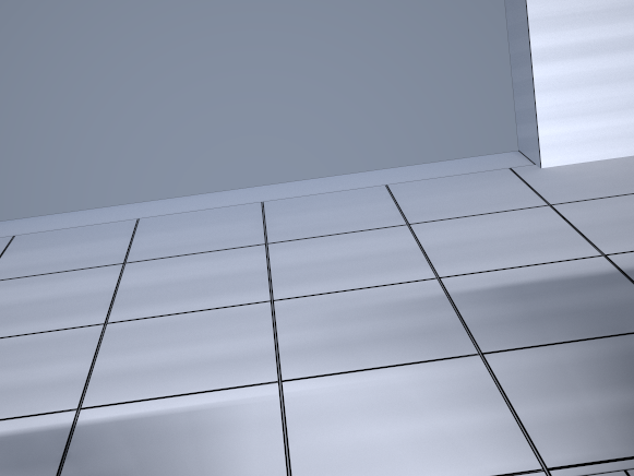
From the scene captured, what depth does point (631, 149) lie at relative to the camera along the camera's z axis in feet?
15.3

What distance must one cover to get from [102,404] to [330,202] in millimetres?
1849

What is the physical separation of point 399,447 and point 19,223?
2873mm

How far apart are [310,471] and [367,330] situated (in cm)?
78

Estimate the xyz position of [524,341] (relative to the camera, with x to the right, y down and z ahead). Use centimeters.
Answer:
(62, 30, 305)

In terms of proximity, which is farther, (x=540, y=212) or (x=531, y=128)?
(x=531, y=128)

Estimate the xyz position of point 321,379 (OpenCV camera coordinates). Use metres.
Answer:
(0.01, 0.41, 2.97)

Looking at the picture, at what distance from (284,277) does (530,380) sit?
1182 millimetres

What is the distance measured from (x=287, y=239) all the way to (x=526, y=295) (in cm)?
115

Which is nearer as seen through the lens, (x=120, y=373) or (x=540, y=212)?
(x=120, y=373)

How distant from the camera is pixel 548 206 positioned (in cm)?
415

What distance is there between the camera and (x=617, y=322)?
10.2 feet

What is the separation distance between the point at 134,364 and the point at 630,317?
1562 mm

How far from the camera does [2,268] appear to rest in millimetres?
4215

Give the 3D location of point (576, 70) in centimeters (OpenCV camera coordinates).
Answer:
(122, -78, 452)

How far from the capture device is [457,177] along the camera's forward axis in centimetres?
468

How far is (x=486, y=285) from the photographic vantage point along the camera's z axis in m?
3.47

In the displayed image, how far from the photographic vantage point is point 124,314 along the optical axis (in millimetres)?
3577

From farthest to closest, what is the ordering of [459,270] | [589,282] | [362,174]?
[362,174], [459,270], [589,282]

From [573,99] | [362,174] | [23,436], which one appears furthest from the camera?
[362,174]

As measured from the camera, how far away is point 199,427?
2786 millimetres

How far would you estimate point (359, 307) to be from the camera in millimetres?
3413
